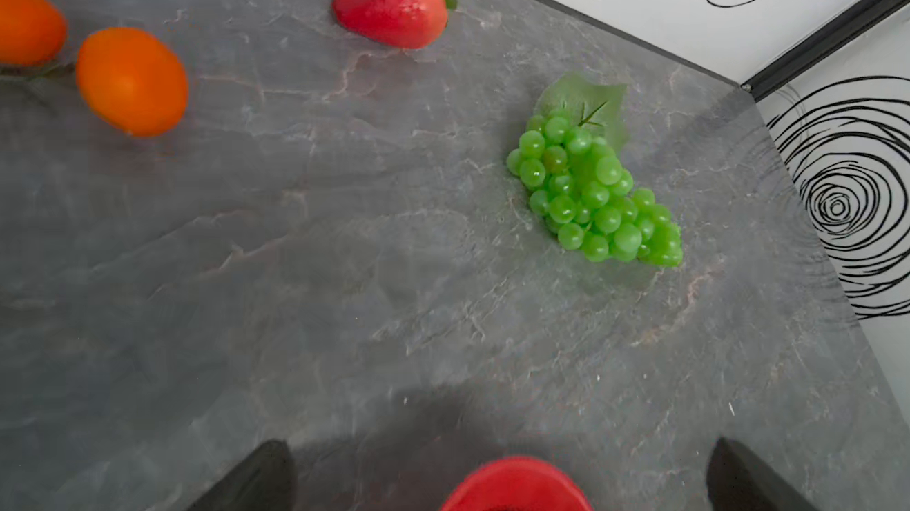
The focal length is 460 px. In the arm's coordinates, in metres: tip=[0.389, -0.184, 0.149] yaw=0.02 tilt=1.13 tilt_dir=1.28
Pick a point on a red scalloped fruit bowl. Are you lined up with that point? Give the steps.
Red scalloped fruit bowl: pixel (519, 489)
Spot straight below the gripper: (310, 494)
Error right in the picture ~ 0.076 m
Error up in the picture ~ 0.000 m
Picture right, in the arm's axes = (cos(yaw), sin(yaw)) = (cos(0.02), sin(0.02)) = (1.000, 0.020)
Picture up, in the arm's axes = (-sin(yaw), cos(yaw)) = (-0.020, 1.000)
Move = error right * picture right + error up * picture up = 0.076 * (1.000, 0.020) + 0.000 * (-0.020, 1.000) = (0.076, 0.002) m
Goal = tip + move = (0.389, -0.184) + (0.076, 0.002) = (0.465, -0.182) m
Length of the move = sqrt(0.076**2 + 0.002**2) = 0.076 m
Lined up (within 0.02 m)? 0.076 >= 0.02, so no
